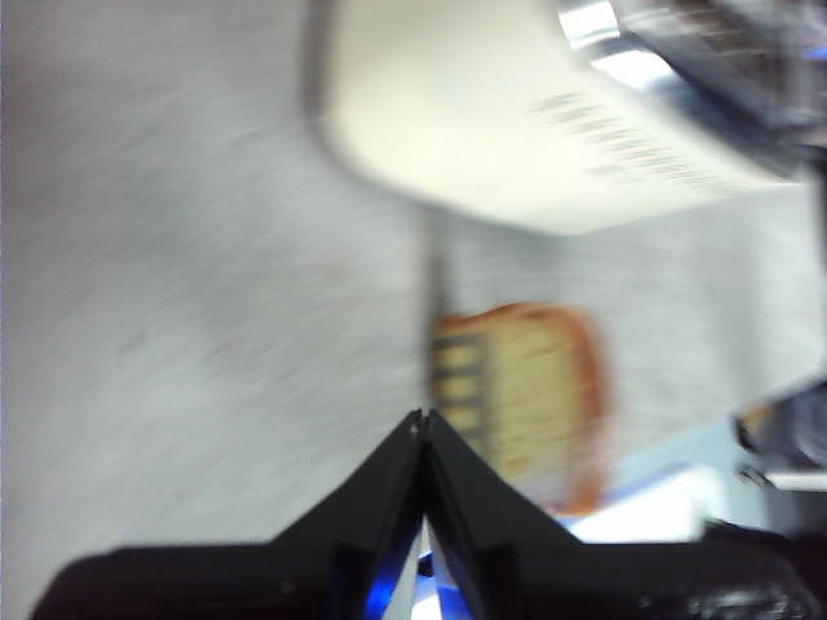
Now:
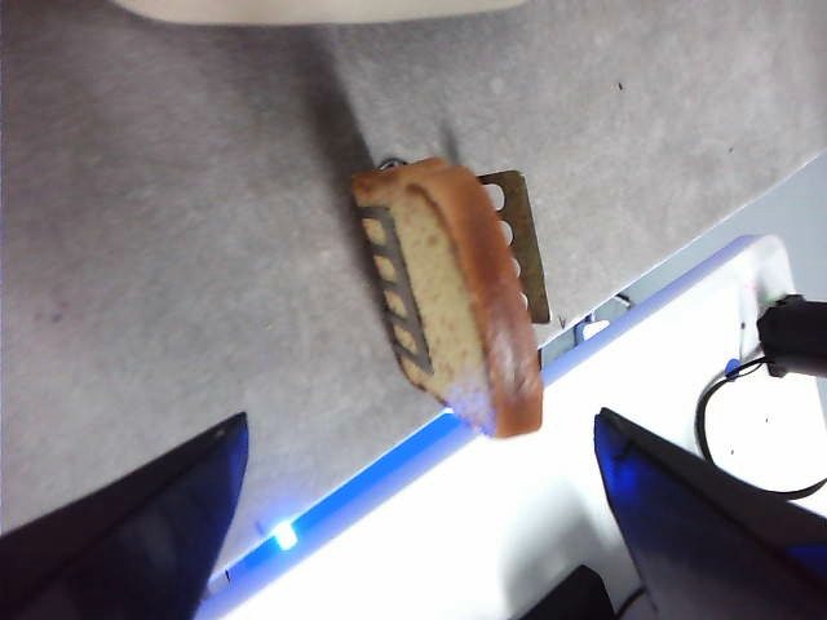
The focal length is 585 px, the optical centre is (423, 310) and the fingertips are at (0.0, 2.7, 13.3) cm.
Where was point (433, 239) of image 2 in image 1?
[543, 350]
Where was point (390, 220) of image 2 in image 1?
[486, 342]
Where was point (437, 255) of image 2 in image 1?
[543, 360]
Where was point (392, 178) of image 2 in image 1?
[500, 312]
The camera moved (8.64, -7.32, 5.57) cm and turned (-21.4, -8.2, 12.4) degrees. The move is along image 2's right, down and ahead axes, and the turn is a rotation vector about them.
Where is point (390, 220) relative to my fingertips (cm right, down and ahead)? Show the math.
Same point in image 1: (486, 342)
Lens distortion: small
Without the rotation = (486, 342) rotated by (21.4, 8.2, -12.4) degrees = (560, 90)
Parallax in x = 560 - 390 = 170 px
Pixels from centre = 560 - 423 = 137 px
Depth = (focal length · move right - pixels from centre · move ahead) / parallax = (585 · 8.64 - 137 · 5.57) / 170 = (5054.4 - 763.09) / 170 = 4291.31 / 170 = 25.2 cm
Right of the camera = (x - centre x) · depth / focal length = (390 - 423) · 25.2 / 585 = -1.4 cm
Down from the camera = (y - centre y) · depth / focal length = (220 - 310) · 25.2 / 585 = -3.9 cm
From the fingertips = (right, down, depth) - fingertips = (-1.4, -3.9, 25.2) - (0.0, 2.7, 13.3) = (-1.4, -6.6, 11.9) cm
Would the fingertips close on that exact spot? no
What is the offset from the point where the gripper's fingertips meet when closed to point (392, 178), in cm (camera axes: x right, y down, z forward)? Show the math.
Same point in image 1: (500, 312)
Lens distortion: small
Without the rotation = (500, 312) rotated by (21.4, 8.2, -12.4) degrees = (570, 52)
Parallax in x = 570 - 392 = 178 px
Pixels from centre = 570 - 423 = 147 px
Depth = (focal length · move right - pixels from centre · move ahead) / parallax = (585 · 8.64 - 147 · 5.57) / 178 = (5054.4 - 818.79) / 178 = 4235.61 / 178 = 23.8 cm
Right of the camera = (x - centre x) · depth / focal length = (392 - 423) · 23.8 / 585 = -1.3 cm
Down from the camera = (y - centre y) · depth / focal length = (178 - 310) · 23.8 / 585 = -5.4 cm
From the fingertips = (right, down, depth) - fingertips = (-1.3, -5.4, 23.8) - (0.0, 2.7, 13.3) = (-1.3, -8.1, 10.5) cm
Would the fingertips close on that exact spot? no
